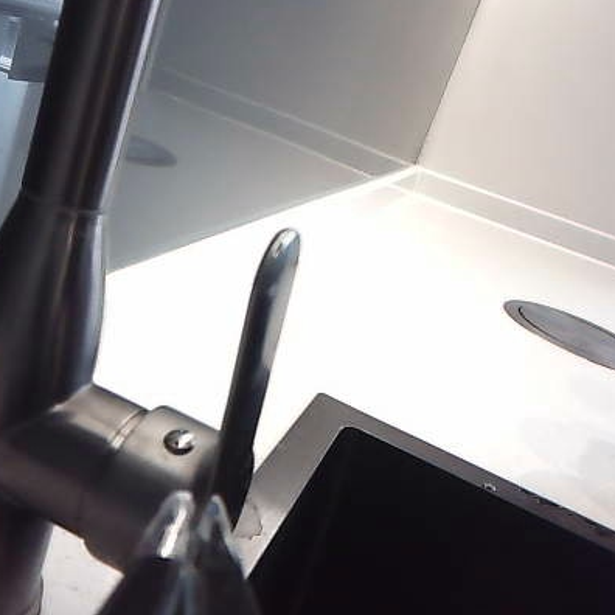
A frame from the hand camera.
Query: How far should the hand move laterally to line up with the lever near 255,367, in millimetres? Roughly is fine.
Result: right by 7
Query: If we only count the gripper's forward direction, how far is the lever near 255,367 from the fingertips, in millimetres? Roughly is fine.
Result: 58
